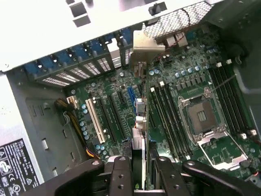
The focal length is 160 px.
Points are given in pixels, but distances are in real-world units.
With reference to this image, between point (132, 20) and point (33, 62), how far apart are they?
0.124 metres

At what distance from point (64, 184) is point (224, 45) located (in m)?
0.357

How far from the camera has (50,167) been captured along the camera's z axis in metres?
0.188

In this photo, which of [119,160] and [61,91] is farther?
[61,91]

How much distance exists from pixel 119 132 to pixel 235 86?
0.247m

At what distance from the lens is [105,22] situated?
164mm

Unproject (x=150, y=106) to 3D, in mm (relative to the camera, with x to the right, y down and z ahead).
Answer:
(41, 12, 312)

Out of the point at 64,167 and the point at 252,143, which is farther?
the point at 252,143

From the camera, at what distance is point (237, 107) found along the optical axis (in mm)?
315

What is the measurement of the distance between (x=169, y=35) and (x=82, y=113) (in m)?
0.217

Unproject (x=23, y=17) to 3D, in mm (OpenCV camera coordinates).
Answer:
(-218, -169, 325)

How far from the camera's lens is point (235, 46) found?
0.959 feet

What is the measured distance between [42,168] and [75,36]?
146mm

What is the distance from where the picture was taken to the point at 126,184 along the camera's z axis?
77mm

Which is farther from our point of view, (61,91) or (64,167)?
(61,91)

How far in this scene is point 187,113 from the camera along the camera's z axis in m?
0.313

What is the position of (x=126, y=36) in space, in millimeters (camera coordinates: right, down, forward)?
(-5, -78, 197)

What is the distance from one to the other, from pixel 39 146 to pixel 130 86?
0.183 m

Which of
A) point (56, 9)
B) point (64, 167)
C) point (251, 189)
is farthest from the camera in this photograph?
point (56, 9)

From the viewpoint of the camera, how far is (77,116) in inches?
12.24

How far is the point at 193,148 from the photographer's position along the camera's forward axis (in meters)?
0.312

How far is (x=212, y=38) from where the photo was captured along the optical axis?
1.044 feet

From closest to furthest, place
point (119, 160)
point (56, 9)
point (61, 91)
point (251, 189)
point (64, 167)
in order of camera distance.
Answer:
1. point (251, 189)
2. point (119, 160)
3. point (64, 167)
4. point (61, 91)
5. point (56, 9)
